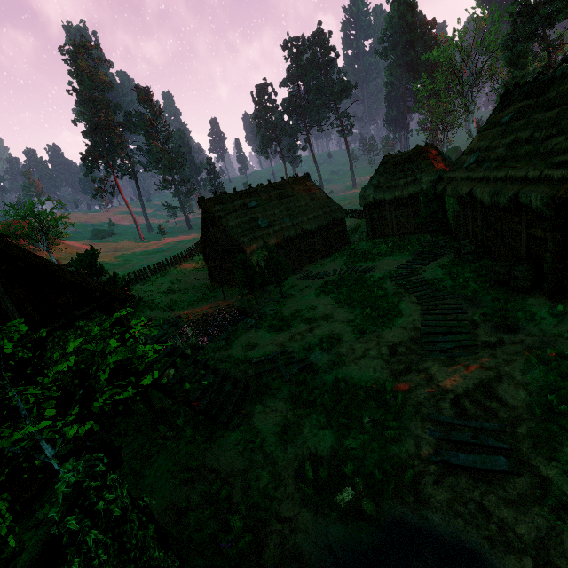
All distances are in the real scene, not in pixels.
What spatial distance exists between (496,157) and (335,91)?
6470 cm

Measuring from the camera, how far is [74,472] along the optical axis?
111 inches

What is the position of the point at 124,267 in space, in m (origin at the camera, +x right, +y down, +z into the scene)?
(-23.47, -2.42, 41.84)

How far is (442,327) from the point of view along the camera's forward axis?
32.8 feet

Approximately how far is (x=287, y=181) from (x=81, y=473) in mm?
28449

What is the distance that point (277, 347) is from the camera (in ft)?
38.3

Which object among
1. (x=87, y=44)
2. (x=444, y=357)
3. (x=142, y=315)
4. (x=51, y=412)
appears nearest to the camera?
(x=51, y=412)

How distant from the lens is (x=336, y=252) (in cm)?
2767

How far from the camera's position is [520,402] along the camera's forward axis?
20.5ft

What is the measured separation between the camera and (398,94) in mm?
70875

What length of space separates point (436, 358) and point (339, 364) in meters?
2.92

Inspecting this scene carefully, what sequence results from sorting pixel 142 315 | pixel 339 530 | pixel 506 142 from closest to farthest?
pixel 339 530 → pixel 506 142 → pixel 142 315

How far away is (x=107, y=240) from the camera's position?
219 feet

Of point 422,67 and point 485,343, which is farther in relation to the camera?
point 422,67

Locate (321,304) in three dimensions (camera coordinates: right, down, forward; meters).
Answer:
(2.02, 1.11, 15.17)

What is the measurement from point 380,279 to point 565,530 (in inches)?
488

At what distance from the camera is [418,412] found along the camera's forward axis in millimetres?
6742

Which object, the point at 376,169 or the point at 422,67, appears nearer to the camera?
the point at 376,169

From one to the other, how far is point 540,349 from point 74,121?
3435 inches

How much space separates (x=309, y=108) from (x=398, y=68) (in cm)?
2397

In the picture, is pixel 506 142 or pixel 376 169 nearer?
pixel 506 142

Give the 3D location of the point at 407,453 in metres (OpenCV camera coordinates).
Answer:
(2.50, 3.42, 5.74)

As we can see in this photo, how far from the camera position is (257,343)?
12.7 m
